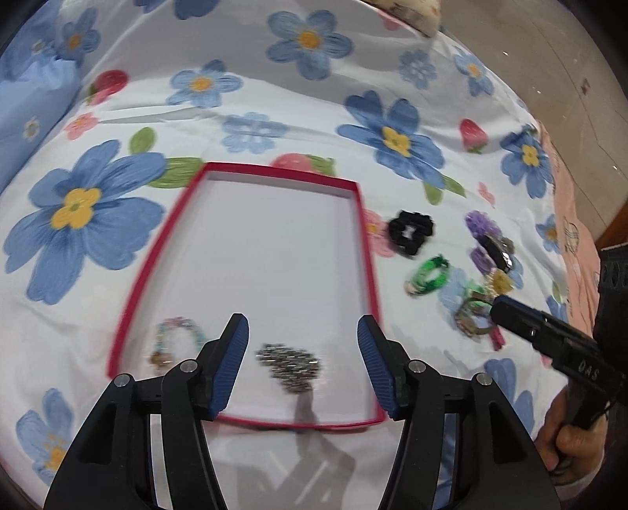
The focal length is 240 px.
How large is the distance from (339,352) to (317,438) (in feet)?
0.263

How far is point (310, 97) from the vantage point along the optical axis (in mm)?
425

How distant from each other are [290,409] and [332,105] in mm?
529

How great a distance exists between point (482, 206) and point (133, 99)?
814mm

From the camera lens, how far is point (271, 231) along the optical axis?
0.899 ft

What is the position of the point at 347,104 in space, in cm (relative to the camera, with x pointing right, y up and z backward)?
(9.8, 33.6, -44.7)

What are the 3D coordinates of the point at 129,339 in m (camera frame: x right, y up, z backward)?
(-0.145, -0.068, -0.157)

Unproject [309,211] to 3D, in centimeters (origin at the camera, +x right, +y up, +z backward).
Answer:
(0.9, 5.9, -30.4)

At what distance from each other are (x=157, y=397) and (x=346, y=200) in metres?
0.318

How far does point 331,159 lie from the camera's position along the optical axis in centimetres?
36.3

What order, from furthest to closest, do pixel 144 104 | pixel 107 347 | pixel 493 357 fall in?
pixel 144 104 > pixel 493 357 > pixel 107 347

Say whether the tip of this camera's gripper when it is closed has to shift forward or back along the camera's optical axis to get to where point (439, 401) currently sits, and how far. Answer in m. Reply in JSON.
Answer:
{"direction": "back", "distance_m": 0.076}

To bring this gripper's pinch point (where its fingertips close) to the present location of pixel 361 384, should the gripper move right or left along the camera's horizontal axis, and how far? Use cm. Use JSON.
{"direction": "right", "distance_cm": 5.0}

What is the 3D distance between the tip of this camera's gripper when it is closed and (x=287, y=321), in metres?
0.085

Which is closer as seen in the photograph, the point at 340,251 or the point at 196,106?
the point at 340,251

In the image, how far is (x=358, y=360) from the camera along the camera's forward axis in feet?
0.647

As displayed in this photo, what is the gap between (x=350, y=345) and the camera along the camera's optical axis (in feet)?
0.671

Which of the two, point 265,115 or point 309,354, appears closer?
point 309,354

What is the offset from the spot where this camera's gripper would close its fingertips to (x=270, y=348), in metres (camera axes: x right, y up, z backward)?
(-0.027, -0.040, -0.060)

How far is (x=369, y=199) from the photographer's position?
0.341m

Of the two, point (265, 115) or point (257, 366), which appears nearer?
point (257, 366)

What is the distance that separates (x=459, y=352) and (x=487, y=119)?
67.8cm

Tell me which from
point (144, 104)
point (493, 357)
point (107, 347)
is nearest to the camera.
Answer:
point (107, 347)

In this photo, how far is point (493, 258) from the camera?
352mm

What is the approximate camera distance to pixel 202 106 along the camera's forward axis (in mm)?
347

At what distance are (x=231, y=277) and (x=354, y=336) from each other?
12.9cm

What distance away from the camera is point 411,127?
0.494m
